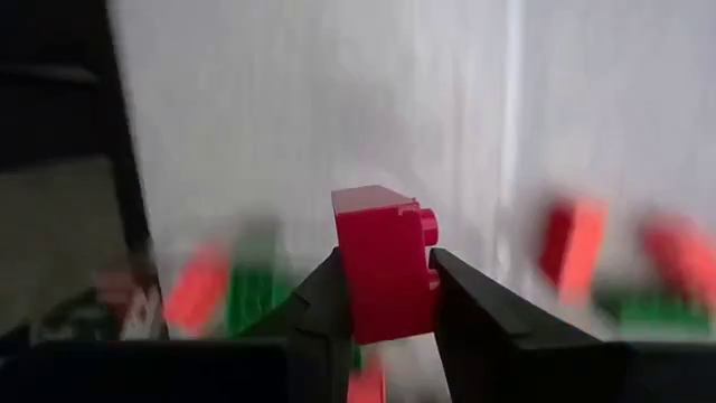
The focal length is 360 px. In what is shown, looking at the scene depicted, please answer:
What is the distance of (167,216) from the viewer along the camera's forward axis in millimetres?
289

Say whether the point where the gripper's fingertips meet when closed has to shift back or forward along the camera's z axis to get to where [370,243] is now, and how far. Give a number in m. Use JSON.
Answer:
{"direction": "back", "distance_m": 0.024}

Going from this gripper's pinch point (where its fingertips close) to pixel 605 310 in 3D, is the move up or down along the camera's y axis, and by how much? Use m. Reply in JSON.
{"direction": "down", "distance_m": 0.067}

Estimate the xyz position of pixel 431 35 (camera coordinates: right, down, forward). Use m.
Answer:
(0.049, -0.112, 0.244)

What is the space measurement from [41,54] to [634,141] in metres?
0.427

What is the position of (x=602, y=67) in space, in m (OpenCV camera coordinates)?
(0.165, -0.091, 0.243)

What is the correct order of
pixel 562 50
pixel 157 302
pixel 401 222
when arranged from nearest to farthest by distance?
pixel 401 222 → pixel 562 50 → pixel 157 302

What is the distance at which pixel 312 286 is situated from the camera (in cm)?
7.6

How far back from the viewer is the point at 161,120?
0.884ft

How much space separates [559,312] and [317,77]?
0.867 feet

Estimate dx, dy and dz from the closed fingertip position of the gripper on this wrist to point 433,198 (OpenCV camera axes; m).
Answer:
(0.046, -0.021, 0.165)

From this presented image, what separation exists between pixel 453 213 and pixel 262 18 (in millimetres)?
194

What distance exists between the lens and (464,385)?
0.264ft

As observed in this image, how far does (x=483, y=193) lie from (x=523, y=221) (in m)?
0.038

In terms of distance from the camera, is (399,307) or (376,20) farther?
(376,20)

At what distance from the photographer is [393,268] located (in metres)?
0.086

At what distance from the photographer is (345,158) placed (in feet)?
0.885

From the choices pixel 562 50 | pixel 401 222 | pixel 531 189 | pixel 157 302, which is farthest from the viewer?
pixel 157 302

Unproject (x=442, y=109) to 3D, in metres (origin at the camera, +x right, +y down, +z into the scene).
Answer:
(0.060, -0.066, 0.257)

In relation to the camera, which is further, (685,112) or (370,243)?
(685,112)

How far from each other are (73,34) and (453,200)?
298 mm

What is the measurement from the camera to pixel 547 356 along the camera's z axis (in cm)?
5.1

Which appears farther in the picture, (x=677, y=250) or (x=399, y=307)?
(x=677, y=250)

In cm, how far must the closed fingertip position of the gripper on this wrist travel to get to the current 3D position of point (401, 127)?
17.0

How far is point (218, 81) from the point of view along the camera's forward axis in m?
0.260

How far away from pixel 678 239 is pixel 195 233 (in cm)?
35.8

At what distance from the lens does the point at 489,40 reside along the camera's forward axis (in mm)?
243
